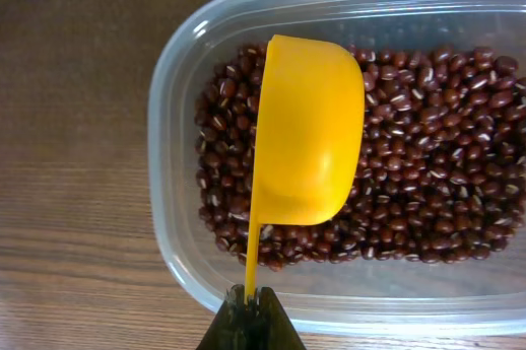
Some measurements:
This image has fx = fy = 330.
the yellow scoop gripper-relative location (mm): 15 right / 53 up / 17 forward
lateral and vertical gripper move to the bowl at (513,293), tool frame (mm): 139 right / 57 down
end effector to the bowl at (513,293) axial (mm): 65
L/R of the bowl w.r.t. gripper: right
